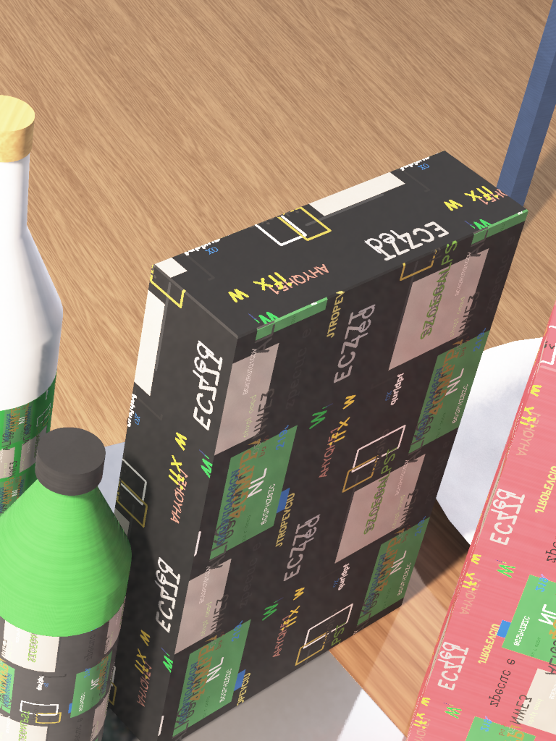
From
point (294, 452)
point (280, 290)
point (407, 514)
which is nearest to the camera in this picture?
point (280, 290)

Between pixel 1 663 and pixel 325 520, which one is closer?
pixel 1 663

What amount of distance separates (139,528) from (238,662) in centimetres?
11.5

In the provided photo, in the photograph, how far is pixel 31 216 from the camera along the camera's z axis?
8.389 feet

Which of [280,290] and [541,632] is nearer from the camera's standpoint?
[280,290]

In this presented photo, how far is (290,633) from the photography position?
93.0cm

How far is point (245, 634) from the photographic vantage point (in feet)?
2.93

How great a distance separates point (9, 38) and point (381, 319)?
225.0 centimetres

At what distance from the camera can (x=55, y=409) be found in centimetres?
225.1

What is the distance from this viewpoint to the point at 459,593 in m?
0.84

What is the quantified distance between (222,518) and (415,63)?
238.4 cm

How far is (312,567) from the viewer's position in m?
0.90

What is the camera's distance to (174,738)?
908 mm

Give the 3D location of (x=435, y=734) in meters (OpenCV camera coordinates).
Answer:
(0.082, 0.191, 0.905)

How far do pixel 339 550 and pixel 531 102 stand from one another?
1723 mm

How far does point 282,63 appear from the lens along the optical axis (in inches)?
118.57

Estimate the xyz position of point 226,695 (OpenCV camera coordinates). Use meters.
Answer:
(-0.027, 0.173, 0.921)
